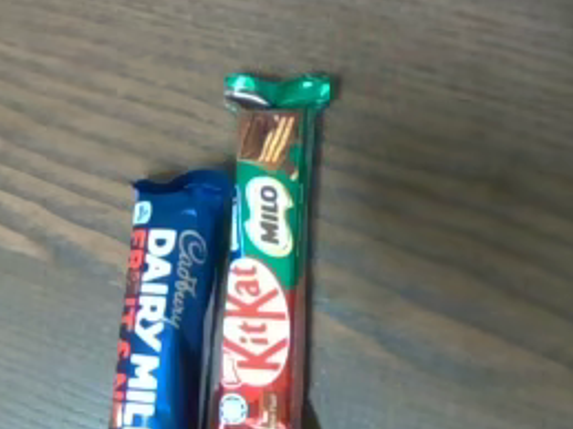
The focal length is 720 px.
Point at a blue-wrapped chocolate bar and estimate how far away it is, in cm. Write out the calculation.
Location: (182, 206)
Opposite edges: (118, 352), (202, 361)
Span in the image = √((202 - 118)² + (361 - 352)²) = 84 px
True span ≈ 2.8 cm
Distance from the camera = focal length × true span / span in the image = 720 × 2.8 / 84 = 24.0 cm
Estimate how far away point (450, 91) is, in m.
0.272
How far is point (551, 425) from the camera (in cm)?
23.2
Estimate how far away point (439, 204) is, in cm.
25.9
